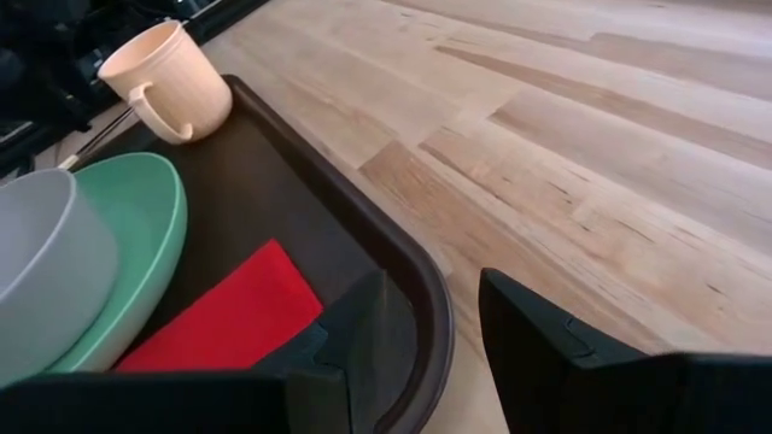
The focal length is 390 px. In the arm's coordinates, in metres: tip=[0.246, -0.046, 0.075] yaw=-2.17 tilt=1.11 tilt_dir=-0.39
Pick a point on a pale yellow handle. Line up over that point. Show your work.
Pale yellow handle: at (173, 136)
Going straight down, the gripper lands at: (494, 379)
Offset right in the image ~ -0.246 m
Offset up in the image ~ 0.232 m
Image right, in the arm's axes = (cos(yaw), sin(yaw)) = (cos(-2.17), sin(-2.17)) = (-0.564, -0.826)
Image up, in the arm's axes = (-sin(yaw), cos(yaw)) = (0.826, -0.564)
Move = offset right * image right + offset up * image up = -0.246 * (-0.564, -0.826) + 0.232 * (0.826, -0.564) = (0.330, 0.072) m
Target = tip + move = (0.246, -0.046) + (0.330, 0.072) = (0.576, 0.026) m
Length of the move = sqrt(0.330**2 + 0.072**2) = 0.338 m
Lined up to begin with (within 0.02 m)? 0.338 >= 0.02, so no
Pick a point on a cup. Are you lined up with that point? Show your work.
Cup: at (159, 72)
Going straight down, the gripper lands at: (494, 379)
Offset right in the image ~ -0.228 m
Offset up in the image ~ 0.257 m
Image right, in the arm's axes = (cos(yaw), sin(yaw)) = (cos(-2.17), sin(-2.17)) = (-0.564, -0.826)
Image up, in the arm's axes = (-sin(yaw), cos(yaw)) = (0.826, -0.564)
Move = offset right * image right + offset up * image up = -0.228 * (-0.564, -0.826) + 0.257 * (0.826, -0.564) = (0.341, 0.043) m
Target = tip + move = (0.246, -0.046) + (0.341, 0.043) = (0.587, -0.003) m
Length of the move = sqrt(0.341**2 + 0.043**2) = 0.344 m
Lined up (within 0.02 m)? 0.344 >= 0.02, so no
